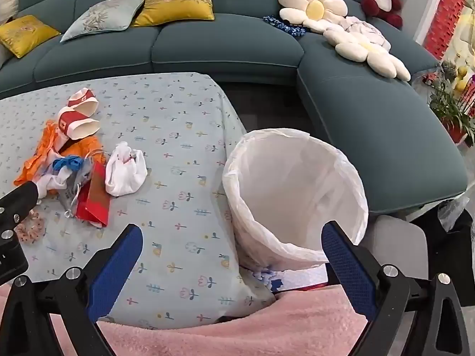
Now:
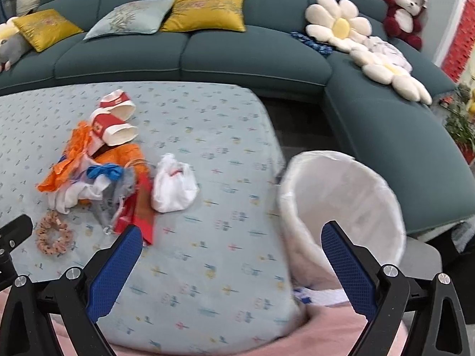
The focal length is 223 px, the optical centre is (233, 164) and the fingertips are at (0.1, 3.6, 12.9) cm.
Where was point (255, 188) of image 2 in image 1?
[203, 169]
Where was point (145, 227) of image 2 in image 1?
[100, 210]
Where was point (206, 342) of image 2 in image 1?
[154, 318]
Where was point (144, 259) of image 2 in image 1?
[99, 240]
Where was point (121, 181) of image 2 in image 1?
[81, 170]
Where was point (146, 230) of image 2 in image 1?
[100, 212]
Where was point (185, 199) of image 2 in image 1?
[135, 182]
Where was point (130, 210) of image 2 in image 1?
[85, 195]
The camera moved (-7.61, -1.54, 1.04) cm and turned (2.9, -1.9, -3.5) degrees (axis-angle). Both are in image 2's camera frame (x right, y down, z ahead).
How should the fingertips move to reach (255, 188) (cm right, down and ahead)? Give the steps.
In image 1: (203, 169)
Lens distortion: small
Without the rotation = (203, 169) rotated by (-2.9, 1.9, 3.5) degrees = (210, 179)
Shift in x = 210 - 255 = -45 px
Pixels from centre = 210 - 233 = -23 px
Depth = (focal length · move right - pixels from centre · move ahead) / shift = (223 · (-7.61) - (-23) · 1.04) / (-45) = (-1697.03 - (-23.92)) / (-45) = -1673.11 / (-45) = 37.2 cm
Right of the camera = (x - centre x) · depth / focal length = (255 - 233) · 37.2 / 223 = 3.7 cm
Down from the camera = (y - centre y) · depth / focal length = (188 - 164) · 37.2 / 223 = 4.0 cm
From the fingertips = (right, down, depth) - fingertips = (3.7, 4.0, 37.2) - (0.1, 3.6, 12.9) = (3.6, 0.4, 24.3) cm
Between the fingers? no
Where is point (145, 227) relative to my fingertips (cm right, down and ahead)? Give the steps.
In image 1: (100, 210)
Lens distortion: too large to triangulate
Depth by eye ≈ 27.4 cm
Right of the camera ≈ -11.8 cm
Down from the camera ≈ 8.5 cm
From the fingertips = (right, down, depth) - fingertips = (-11.8, 8.5, 27.4) - (0.1, 3.6, 12.9) = (-11.9, 4.9, 14.5) cm
Between the fingers? no
